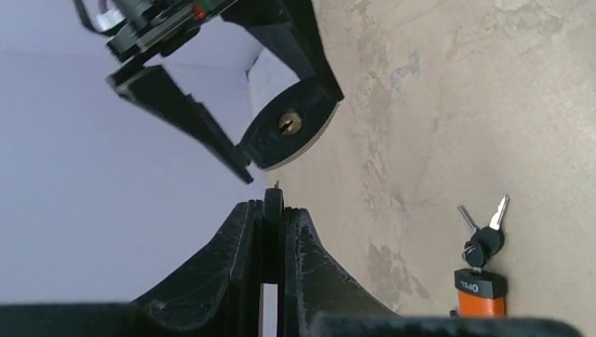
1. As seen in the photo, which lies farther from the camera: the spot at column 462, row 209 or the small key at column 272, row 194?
the spot at column 462, row 209
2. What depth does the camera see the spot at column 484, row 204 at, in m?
about 0.424 meters
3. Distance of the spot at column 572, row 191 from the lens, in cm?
about 34.7 centimeters
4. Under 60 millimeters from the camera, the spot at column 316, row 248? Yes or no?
no
